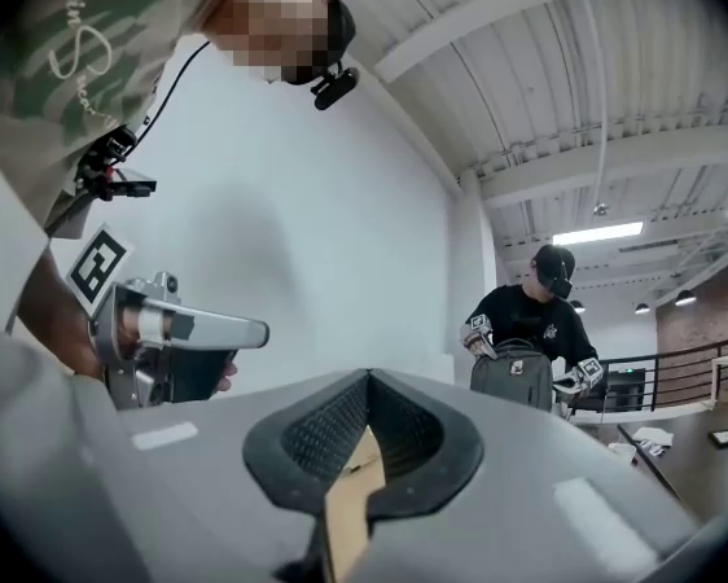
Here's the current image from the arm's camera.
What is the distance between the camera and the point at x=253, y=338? Estimated at 15.4 centimetres.
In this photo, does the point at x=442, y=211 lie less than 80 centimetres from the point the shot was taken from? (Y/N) N
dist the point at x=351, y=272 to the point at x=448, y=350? The distance is about 106.6 centimetres.
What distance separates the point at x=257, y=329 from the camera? It's about 15.8 centimetres away.
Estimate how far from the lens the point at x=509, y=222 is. 244.3 centimetres from the camera.
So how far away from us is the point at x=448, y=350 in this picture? About 140.9 centimetres from the camera.
